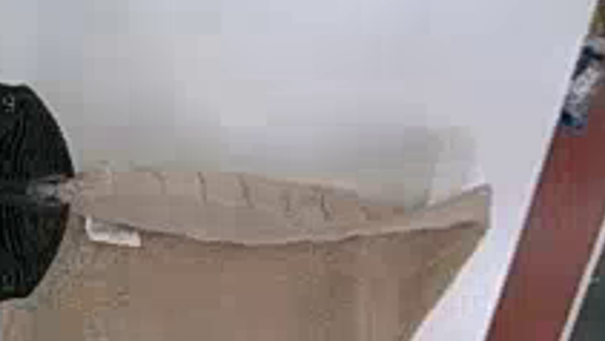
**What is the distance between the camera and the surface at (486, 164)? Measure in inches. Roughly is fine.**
Approximately 18 inches

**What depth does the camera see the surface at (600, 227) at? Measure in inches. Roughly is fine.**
Approximately 114 inches

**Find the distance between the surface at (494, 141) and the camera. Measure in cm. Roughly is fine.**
Approximately 47 centimetres

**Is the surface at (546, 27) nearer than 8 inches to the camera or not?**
No

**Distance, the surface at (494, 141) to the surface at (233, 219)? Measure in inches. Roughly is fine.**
Approximately 9 inches

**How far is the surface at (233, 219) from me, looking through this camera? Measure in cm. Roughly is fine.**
Approximately 32 centimetres

